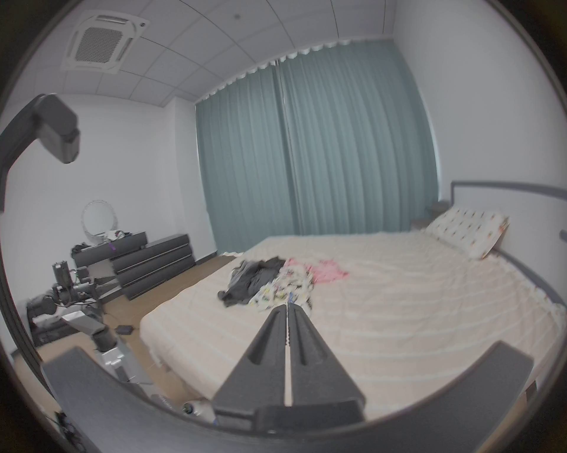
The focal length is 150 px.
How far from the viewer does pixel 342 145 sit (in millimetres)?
1507

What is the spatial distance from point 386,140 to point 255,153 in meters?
1.601

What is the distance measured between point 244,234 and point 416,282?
215.8 centimetres

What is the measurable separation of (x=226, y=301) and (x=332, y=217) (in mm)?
1459

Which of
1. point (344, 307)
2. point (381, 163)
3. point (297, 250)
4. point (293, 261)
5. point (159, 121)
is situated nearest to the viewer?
point (344, 307)

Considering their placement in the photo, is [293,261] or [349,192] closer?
[293,261]

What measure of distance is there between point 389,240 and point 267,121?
1.950 meters

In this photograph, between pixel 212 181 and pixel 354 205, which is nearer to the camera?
pixel 354 205

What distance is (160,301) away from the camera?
1.309 m

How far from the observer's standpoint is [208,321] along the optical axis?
0.532 m

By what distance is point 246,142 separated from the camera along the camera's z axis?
6.351 feet

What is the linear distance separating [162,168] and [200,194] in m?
0.814

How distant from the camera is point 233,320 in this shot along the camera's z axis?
53.9cm

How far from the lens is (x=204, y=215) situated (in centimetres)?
245.7

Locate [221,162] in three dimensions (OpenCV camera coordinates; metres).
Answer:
(-0.955, -0.992, 2.176)

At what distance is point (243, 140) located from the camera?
76.56 inches

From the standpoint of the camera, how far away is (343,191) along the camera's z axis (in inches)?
63.97

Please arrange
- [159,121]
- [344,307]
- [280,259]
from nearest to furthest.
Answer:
[344,307] → [280,259] → [159,121]

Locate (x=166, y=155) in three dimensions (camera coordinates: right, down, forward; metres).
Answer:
(-1.924, -1.179, 2.009)

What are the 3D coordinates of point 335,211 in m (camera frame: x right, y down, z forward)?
(0.603, -0.181, 1.705)

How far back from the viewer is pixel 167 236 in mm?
2161

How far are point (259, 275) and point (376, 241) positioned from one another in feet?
3.225

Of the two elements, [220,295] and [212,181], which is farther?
[212,181]
